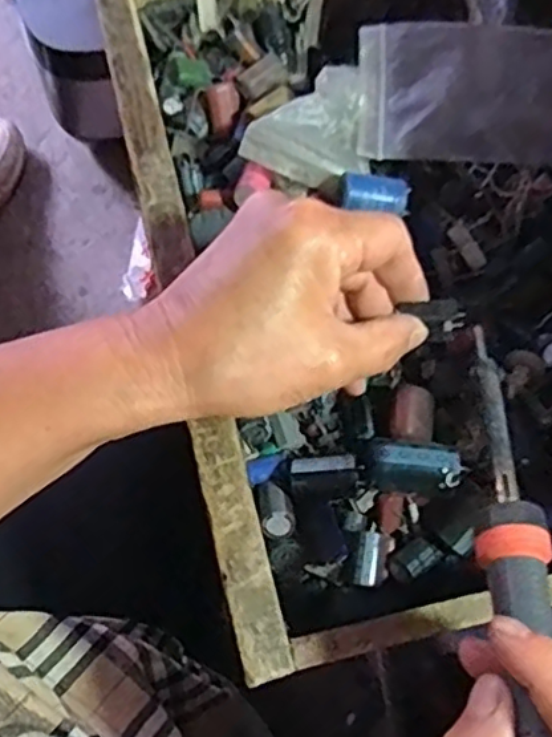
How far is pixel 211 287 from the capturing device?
0.950 ft

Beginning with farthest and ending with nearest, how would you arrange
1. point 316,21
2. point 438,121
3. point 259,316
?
point 316,21, point 438,121, point 259,316

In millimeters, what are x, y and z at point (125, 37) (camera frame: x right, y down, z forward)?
(-74, -162, 395)

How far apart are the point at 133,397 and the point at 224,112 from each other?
0.698 feet

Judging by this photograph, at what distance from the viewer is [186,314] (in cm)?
28.9

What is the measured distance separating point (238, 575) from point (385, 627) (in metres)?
0.064

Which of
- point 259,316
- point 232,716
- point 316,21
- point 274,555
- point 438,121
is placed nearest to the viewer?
point 259,316

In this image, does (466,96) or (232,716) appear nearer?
(466,96)

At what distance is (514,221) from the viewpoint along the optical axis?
0.406 m

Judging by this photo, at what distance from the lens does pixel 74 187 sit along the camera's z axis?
121.2 centimetres

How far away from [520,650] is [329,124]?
27.0 cm

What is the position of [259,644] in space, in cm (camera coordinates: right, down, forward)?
(-0.6, 10.8, 29.6)

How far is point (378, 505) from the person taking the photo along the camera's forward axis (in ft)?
1.239

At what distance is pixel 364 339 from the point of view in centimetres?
30.3

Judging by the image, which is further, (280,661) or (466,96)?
(466,96)

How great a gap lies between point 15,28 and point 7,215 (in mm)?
326

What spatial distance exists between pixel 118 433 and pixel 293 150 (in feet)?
0.585

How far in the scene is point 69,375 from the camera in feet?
0.940

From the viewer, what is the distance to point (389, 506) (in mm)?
378

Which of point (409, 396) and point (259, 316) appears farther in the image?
point (409, 396)

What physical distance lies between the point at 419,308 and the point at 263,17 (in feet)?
0.685

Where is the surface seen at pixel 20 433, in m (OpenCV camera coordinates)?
(-0.094, 0.024, 0.284)

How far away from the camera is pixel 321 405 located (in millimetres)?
390
